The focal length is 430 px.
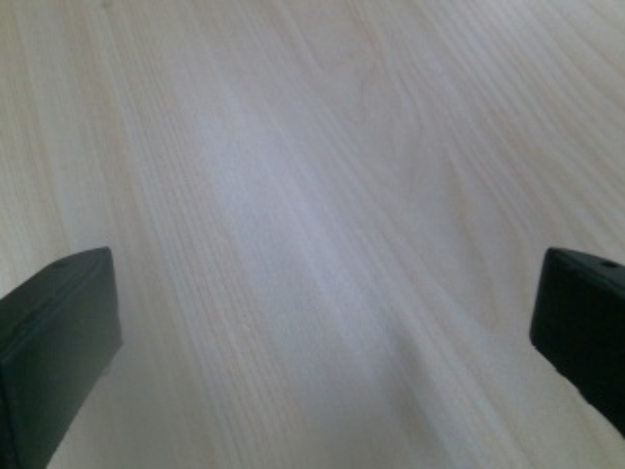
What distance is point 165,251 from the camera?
15.5cm

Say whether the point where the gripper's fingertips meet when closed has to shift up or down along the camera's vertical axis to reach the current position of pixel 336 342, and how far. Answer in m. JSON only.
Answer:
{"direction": "down", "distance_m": 0.031}

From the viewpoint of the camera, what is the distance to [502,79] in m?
0.195

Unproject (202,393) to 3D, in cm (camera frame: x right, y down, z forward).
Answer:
(-3.7, 5.3, 13.9)

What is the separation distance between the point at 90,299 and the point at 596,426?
0.158 metres

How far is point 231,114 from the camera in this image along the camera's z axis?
18.0 centimetres

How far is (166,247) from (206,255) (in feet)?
0.050

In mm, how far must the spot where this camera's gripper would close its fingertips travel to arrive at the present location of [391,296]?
53

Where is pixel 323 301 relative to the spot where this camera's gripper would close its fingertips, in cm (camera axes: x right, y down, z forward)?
(0.2, 1.8, 4.0)

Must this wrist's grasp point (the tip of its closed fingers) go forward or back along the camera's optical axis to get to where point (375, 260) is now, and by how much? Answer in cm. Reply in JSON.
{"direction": "forward", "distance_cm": 4.7}

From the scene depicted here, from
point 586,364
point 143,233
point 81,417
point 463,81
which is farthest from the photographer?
point 463,81

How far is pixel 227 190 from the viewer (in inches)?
6.55

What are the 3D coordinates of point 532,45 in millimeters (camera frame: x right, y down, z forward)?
(102, -88, 204)

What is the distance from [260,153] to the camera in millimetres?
174

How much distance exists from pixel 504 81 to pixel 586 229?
7.4cm

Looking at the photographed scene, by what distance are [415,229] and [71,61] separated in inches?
6.62

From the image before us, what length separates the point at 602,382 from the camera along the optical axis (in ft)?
0.260

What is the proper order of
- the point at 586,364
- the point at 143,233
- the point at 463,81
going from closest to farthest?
1. the point at 586,364
2. the point at 143,233
3. the point at 463,81

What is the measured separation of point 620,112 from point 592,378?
15.9 centimetres

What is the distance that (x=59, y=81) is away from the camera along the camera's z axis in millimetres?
180

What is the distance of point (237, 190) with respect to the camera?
0.547ft

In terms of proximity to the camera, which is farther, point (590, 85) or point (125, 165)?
point (590, 85)

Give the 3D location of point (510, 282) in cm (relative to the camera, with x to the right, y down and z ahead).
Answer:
(7.2, 1.8, 16.0)

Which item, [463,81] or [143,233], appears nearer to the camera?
[143,233]

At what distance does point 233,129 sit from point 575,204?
0.461 feet

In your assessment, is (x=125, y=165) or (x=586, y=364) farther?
(x=125, y=165)

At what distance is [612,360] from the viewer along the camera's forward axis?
0.077m
